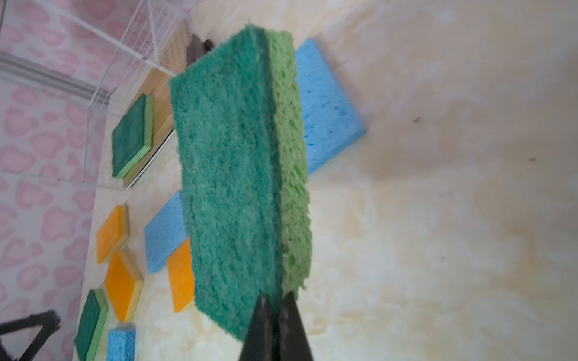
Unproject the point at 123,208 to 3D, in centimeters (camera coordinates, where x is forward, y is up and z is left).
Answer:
(51.0, -5.4, 35.0)

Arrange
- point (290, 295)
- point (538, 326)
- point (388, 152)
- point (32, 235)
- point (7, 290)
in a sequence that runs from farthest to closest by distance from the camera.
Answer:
point (32, 235) → point (7, 290) → point (388, 152) → point (538, 326) → point (290, 295)

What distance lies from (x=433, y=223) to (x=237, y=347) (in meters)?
0.233

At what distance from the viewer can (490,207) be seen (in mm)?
169

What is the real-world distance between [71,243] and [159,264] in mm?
504

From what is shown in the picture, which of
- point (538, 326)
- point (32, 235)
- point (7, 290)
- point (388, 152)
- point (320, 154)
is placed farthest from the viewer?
point (32, 235)

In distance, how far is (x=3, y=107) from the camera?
593mm

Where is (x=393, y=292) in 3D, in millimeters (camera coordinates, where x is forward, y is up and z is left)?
(197, -77, -77)

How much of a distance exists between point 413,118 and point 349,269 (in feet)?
0.416

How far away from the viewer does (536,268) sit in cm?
15.5

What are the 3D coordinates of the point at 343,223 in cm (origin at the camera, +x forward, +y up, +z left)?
(22.7, -3.5, -4.7)

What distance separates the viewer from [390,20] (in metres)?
0.224

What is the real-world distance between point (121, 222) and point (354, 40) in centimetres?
51.7

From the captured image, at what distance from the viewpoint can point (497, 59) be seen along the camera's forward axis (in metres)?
0.176

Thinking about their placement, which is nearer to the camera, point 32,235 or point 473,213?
point 473,213

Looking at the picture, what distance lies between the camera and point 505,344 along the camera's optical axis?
0.159 metres

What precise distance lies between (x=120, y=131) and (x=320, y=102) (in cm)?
47.9

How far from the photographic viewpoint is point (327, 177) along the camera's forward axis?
24.3 centimetres

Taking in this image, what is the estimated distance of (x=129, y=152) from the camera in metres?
0.466

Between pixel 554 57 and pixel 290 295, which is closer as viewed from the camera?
pixel 290 295

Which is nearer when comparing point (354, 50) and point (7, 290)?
point (354, 50)

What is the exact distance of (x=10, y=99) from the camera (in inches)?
23.83

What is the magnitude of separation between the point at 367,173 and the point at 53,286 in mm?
845
